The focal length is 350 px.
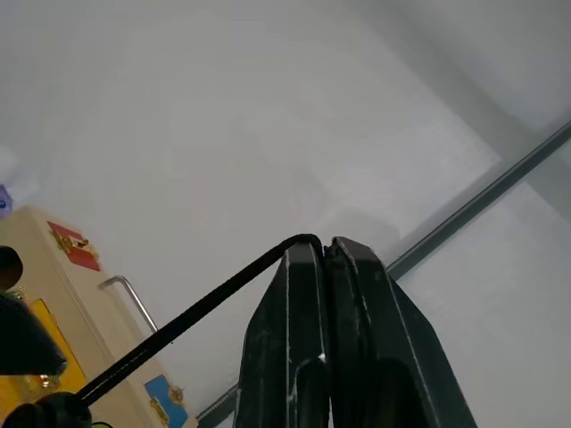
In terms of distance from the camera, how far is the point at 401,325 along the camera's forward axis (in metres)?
0.065

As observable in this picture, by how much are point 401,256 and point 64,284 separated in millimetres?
555

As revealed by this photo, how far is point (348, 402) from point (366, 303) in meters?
0.018

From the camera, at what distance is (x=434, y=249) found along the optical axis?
0.678 meters

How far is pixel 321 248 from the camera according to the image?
0.326 feet

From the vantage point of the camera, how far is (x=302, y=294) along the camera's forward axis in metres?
0.070

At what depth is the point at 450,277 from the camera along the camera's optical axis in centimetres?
66.7

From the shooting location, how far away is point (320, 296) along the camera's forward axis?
0.070 meters

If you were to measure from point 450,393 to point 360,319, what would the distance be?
0.061ft

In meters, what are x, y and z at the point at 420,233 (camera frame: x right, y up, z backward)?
(0.275, -0.037, -0.690)

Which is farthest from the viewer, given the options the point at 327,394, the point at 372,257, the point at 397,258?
the point at 397,258

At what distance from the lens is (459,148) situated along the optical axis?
74.1 centimetres

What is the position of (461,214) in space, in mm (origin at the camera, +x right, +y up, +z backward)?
(358, 0, -693)

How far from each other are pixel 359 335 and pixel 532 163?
841mm

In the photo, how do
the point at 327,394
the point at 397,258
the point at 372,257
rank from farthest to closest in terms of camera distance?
the point at 397,258 → the point at 372,257 → the point at 327,394

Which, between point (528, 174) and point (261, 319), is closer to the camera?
point (261, 319)

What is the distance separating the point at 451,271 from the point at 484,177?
0.708ft

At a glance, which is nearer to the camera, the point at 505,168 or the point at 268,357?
the point at 268,357

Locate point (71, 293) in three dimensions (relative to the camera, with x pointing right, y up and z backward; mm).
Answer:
(-210, -80, -352)

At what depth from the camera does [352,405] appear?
0.062 meters

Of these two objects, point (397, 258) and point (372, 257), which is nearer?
point (372, 257)

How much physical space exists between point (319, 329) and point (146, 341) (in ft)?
0.275

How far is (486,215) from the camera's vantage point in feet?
2.290
